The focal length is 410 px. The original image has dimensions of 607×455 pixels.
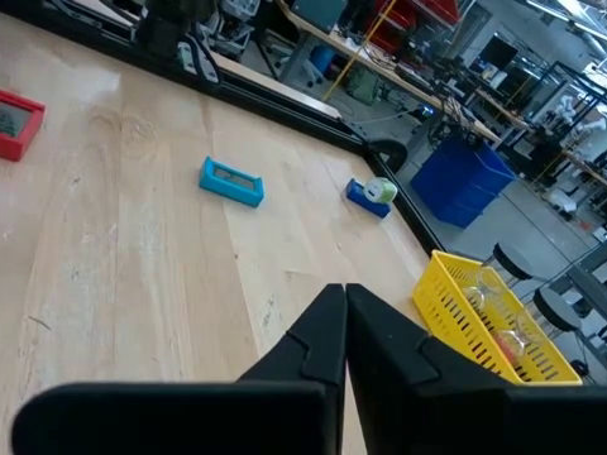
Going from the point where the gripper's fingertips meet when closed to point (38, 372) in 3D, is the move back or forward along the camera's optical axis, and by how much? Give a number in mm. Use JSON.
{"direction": "forward", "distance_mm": 91}

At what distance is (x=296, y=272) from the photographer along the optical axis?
373mm

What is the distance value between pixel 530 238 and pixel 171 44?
14.215ft

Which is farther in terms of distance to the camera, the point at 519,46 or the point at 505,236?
the point at 519,46

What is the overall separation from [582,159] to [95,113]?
17.082 ft

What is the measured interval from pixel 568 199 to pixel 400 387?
5289 mm

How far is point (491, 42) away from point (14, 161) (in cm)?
509.7

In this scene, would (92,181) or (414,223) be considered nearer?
(92,181)

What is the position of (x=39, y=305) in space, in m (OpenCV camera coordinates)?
(-0.147, 0.043, 0.225)

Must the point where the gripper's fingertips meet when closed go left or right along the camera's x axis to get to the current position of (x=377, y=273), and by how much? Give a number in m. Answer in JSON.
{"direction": "right", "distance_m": 0.070}

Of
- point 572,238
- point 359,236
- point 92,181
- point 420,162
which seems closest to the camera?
point 92,181

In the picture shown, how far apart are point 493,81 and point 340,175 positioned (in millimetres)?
4730

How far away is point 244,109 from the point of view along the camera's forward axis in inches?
23.03

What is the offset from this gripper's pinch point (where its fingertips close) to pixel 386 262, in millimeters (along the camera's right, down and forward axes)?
(86, 22, 370)

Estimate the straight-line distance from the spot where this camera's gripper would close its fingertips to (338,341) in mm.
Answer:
38

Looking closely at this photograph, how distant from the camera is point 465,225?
3.26 meters

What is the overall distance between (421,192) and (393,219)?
275.7 centimetres

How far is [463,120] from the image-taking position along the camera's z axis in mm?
2586

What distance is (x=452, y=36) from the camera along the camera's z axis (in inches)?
175.22

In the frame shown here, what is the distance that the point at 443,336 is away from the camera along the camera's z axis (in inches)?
15.71

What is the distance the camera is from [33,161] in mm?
300

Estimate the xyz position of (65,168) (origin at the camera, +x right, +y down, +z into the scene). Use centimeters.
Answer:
(-18.3, -4.5, 31.2)

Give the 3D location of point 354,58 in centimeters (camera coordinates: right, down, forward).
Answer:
(25.7, -85.0, 205.6)

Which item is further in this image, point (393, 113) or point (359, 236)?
point (393, 113)

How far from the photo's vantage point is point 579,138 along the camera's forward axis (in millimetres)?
4454

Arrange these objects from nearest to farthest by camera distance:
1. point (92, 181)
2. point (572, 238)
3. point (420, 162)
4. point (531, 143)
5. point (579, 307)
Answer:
point (92, 181), point (579, 307), point (420, 162), point (572, 238), point (531, 143)

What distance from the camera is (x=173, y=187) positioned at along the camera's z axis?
0.37 metres
